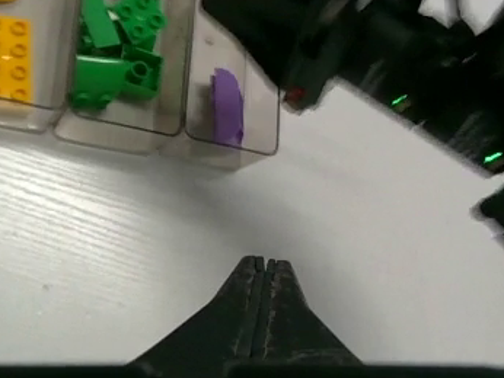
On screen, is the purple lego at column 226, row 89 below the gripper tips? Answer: No.
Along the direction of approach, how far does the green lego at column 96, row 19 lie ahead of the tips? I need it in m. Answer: Looks like 0.281 meters.
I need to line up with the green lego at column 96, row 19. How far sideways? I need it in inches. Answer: 5.3 inches left.
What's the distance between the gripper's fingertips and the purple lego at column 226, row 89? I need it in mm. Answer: Estimated at 332 millimeters.
